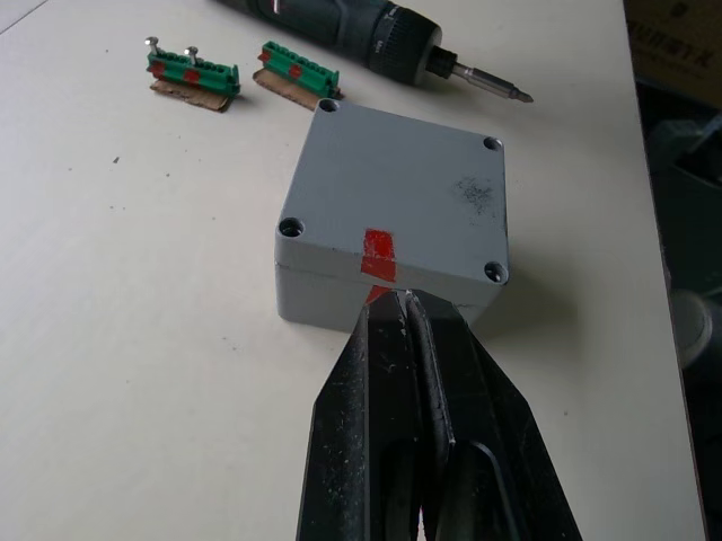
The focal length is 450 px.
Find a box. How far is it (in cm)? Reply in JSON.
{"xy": [395, 205], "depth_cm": 15.2}
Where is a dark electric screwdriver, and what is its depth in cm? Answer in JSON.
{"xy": [381, 34], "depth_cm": 25.4}
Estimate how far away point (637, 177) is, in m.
0.270
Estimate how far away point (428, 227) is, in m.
0.149
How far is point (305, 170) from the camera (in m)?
0.154
